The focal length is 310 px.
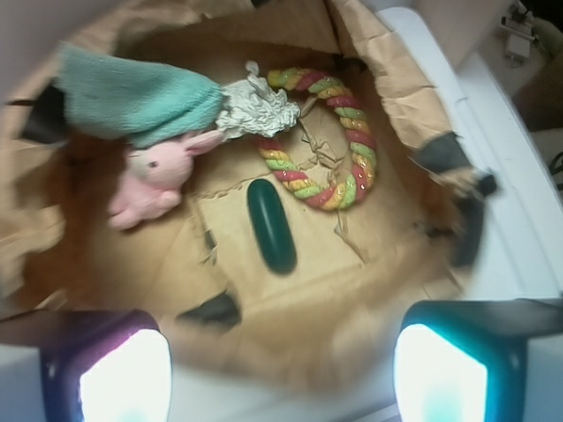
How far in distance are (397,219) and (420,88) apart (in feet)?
0.352

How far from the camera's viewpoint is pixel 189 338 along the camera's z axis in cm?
11.7

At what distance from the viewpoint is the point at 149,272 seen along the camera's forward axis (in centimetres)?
23.2

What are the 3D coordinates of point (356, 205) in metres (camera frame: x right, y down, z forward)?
(0.057, -0.004, 0.241)

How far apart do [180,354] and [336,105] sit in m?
0.195

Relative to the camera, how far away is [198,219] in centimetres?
24.0

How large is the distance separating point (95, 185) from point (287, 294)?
175mm

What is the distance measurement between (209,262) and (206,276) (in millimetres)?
11

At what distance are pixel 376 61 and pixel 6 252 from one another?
0.208m

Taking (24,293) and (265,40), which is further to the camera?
(265,40)

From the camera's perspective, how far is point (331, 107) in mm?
252

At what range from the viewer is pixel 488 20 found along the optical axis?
204mm

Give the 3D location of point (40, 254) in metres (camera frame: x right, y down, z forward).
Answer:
(-0.120, 0.022, 0.144)

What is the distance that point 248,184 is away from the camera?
0.820 feet

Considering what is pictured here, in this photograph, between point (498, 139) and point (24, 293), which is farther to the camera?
point (498, 139)

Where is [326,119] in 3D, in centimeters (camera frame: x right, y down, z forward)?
(3.7, -7.4, 25.4)

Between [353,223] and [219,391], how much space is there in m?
0.158

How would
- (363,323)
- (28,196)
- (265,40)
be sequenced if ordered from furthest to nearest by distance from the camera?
1. (265,40)
2. (28,196)
3. (363,323)

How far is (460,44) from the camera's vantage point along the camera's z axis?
0.239m

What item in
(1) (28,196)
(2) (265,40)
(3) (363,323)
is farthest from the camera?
(2) (265,40)

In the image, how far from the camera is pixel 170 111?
196mm

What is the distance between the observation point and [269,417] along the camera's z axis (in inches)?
8.30

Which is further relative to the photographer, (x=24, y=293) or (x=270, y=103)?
(x=270, y=103)
